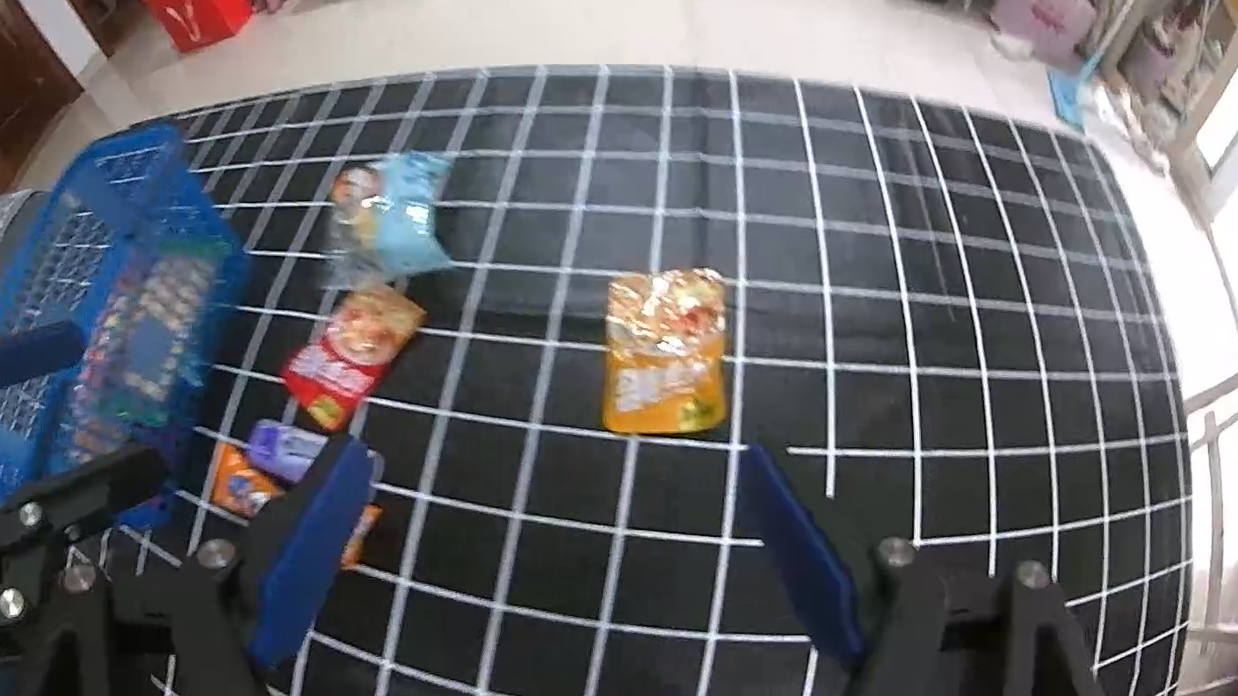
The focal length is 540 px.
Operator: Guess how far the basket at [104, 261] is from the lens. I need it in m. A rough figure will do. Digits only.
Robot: 0.21
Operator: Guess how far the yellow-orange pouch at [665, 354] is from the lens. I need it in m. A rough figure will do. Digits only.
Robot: 0.28
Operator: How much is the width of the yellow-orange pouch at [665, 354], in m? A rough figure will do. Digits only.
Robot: 0.06
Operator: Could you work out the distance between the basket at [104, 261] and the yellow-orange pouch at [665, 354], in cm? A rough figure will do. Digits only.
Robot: 31
